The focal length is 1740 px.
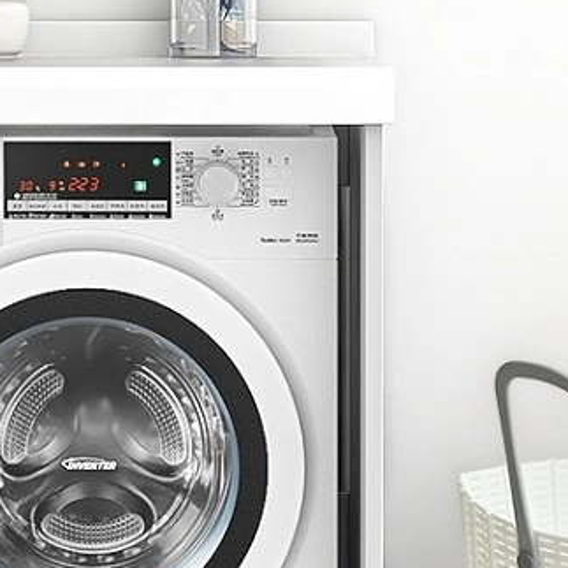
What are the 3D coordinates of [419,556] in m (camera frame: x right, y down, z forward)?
(0.20, 0.41, 2.62)

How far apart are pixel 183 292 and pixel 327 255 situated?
0.18 metres

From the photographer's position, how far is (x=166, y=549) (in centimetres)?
210

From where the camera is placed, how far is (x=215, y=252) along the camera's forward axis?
2044 millimetres

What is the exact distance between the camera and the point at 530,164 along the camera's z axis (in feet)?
8.46

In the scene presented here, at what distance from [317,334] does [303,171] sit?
19 centimetres

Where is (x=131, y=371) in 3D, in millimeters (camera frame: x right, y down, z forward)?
(-183, 105, 2077)

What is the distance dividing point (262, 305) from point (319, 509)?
253mm

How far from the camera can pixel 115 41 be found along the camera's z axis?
2.56 metres

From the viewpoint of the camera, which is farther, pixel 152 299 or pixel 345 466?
pixel 345 466

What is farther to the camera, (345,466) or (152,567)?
(345,466)

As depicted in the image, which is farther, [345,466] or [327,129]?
[345,466]

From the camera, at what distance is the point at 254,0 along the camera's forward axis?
2.45 m

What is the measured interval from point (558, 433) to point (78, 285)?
0.90 meters

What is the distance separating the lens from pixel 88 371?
81.9 inches

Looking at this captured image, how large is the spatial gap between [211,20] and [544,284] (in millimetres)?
634

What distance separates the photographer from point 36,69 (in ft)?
6.83

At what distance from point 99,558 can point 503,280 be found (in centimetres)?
81

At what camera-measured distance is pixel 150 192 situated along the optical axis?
6.69 ft

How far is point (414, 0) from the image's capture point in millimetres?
2550

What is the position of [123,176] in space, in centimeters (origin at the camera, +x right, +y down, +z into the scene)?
(-19, -13, 204)
